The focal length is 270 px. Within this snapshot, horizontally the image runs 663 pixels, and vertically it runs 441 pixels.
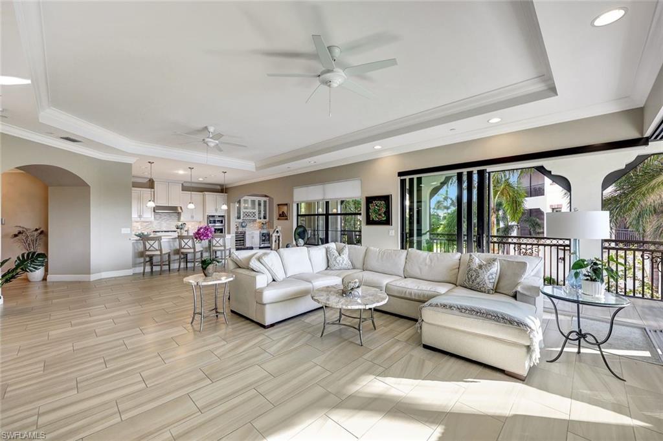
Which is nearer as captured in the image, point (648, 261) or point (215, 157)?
point (648, 261)

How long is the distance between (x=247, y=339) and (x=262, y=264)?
990 mm

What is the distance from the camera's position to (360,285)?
11.8 ft

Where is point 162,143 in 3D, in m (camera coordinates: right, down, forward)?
(-3.54, -1.62, 5.67)

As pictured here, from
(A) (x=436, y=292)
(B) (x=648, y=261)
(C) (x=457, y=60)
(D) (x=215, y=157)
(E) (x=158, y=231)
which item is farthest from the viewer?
(E) (x=158, y=231)

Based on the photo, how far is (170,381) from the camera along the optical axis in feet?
7.52

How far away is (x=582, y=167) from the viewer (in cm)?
368

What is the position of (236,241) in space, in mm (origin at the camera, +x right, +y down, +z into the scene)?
(-3728, 827, 10664)

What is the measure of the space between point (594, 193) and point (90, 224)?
29.5 ft

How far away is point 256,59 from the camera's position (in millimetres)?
2713

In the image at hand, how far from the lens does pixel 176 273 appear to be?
679 centimetres

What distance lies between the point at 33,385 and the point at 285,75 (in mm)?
3379

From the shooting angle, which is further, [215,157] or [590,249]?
[215,157]

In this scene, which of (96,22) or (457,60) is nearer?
(96,22)

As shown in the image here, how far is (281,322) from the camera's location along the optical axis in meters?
3.57

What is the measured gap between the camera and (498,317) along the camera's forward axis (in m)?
2.43

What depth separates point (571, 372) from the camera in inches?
95.3

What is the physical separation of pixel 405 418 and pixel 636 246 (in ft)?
15.0

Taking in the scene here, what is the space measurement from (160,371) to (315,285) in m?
2.01

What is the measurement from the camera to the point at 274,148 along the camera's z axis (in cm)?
613

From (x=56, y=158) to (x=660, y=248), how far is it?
10022 millimetres

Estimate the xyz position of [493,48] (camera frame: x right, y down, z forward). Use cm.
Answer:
(148, -158, 248)

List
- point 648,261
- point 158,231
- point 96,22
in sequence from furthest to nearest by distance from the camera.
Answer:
point 158,231 → point 648,261 → point 96,22
